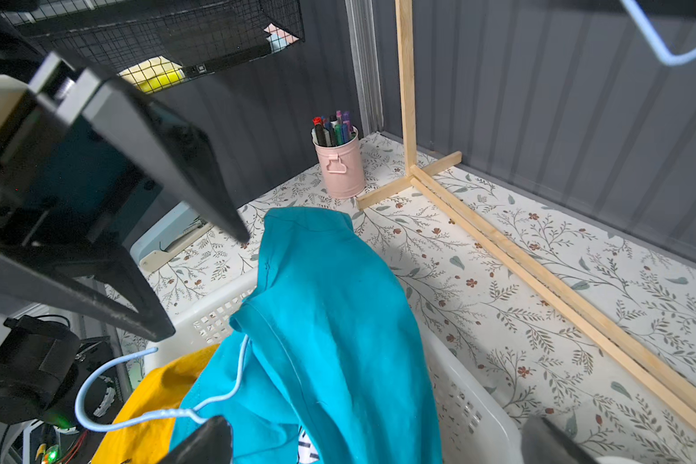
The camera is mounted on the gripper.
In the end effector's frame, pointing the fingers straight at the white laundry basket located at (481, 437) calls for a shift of 9.1 cm to the right and 16.9 cm down.
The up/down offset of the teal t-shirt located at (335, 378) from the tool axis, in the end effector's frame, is 8.1 cm down.
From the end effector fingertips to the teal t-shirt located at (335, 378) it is 13.2 cm.
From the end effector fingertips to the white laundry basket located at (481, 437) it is 22.5 cm.
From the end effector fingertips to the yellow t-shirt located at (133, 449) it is 28.0 cm.
